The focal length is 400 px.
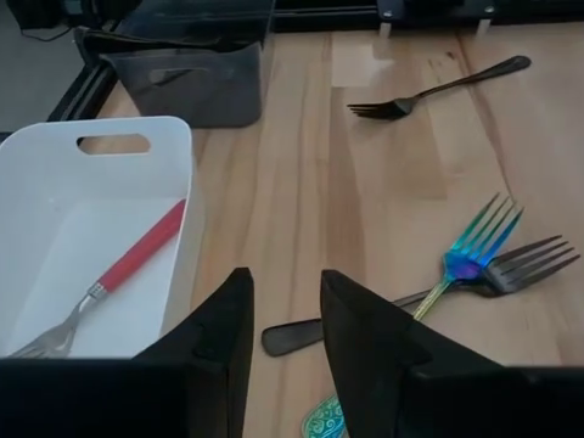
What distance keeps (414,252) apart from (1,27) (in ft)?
10.406

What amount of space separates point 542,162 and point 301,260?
0.216 metres

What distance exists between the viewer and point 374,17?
47.0 centimetres

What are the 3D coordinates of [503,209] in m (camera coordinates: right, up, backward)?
(0.157, 0.007, -0.307)

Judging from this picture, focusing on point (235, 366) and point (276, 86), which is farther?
point (276, 86)

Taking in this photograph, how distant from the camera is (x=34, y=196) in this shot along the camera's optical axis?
0.939 ft

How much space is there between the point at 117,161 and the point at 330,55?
27.6 cm

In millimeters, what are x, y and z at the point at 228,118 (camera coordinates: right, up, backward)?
(-61, 95, -369)

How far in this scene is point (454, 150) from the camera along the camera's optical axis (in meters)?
0.348

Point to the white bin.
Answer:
(15, 231)

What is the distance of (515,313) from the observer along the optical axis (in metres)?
0.257

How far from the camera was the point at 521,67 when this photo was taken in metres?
0.416

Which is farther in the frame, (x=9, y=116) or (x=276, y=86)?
(x=9, y=116)

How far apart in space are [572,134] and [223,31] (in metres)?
0.390

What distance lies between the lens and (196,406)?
3.8cm

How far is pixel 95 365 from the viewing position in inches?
1.32

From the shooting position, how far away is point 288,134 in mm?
372

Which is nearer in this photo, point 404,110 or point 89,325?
point 89,325
